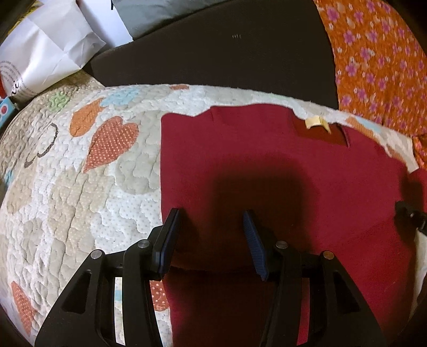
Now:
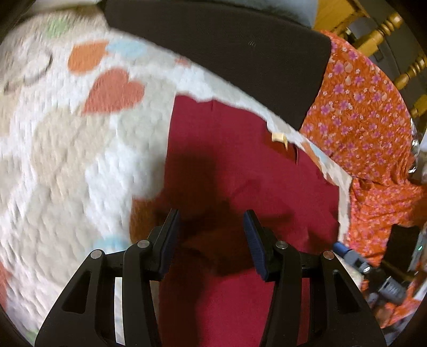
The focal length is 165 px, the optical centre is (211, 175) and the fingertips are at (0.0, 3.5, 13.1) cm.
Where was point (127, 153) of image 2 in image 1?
[126, 199]
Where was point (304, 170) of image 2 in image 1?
[359, 150]
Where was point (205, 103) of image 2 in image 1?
[202, 114]
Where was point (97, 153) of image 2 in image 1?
[99, 204]
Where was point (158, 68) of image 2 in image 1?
[152, 100]
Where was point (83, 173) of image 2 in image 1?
[88, 226]
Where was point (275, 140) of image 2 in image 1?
[310, 126]
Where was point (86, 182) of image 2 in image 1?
[92, 235]
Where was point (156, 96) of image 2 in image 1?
[151, 129]
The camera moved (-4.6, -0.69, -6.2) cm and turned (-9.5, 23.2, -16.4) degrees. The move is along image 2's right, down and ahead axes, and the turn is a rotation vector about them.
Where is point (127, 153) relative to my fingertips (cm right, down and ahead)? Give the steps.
Match in image 1: (126, 199)
Lens distortion: large, but it mostly cancels out here
Corrected for the turn = (126, 199) rotated by (9.5, -23.2, 16.4) degrees = (11, 128)
Shift in x = 11 - 127 = -116 px
Pixels from centre = 11 - 211 = -200 px
Depth = (focal length · move right - pixels from centre · move ahead) / shift = (165 · (-4.6) - (-200) · (-6.2)) / (-116) = (-759 - 1240) / (-116) = -1999 / (-116) = 17.2 cm
Right of the camera ≈ -9.7 cm
Down from the camera ≈ -2.5 cm
Offset = (right, down, depth) - fingertips = (-9.7, -2.5, 17.2) - (0.0, 3.5, 13.1) = (-9.7, -6.0, 4.1) cm
Would closing now pinch that exact spot? no
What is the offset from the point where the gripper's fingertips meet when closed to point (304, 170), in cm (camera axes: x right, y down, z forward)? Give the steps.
Match in image 1: (359, 150)
Lens distortion: too large to triangulate
Depth ≈ 30.3 cm
Right of the camera ≈ 19.3 cm
Down from the camera ≈ -1.0 cm
Offset = (right, down, depth) - fingertips = (19.3, -1.0, 30.3) - (0.0, 3.5, 13.1) = (19.3, -4.5, 17.2) cm
Would closing now pinch that exact spot? no
